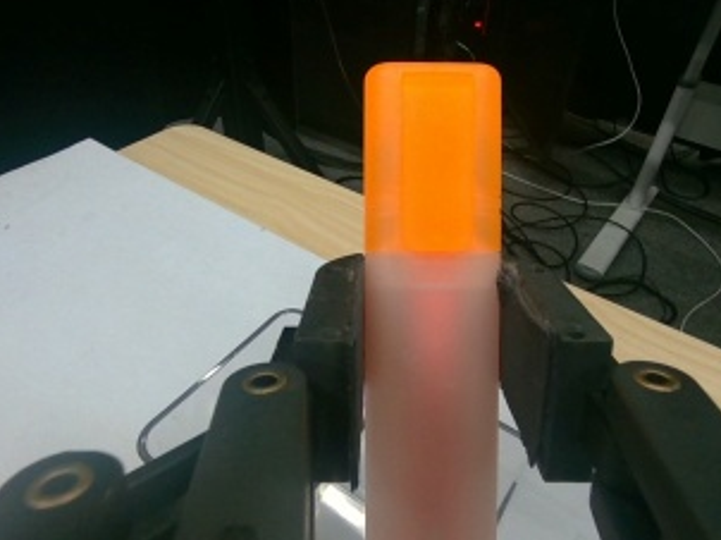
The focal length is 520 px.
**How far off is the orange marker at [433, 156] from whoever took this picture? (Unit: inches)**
3.3 inches

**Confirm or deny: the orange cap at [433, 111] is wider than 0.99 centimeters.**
Yes

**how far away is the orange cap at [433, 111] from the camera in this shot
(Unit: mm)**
82 millimeters

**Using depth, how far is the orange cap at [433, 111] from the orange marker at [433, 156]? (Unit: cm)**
0.7 centimeters

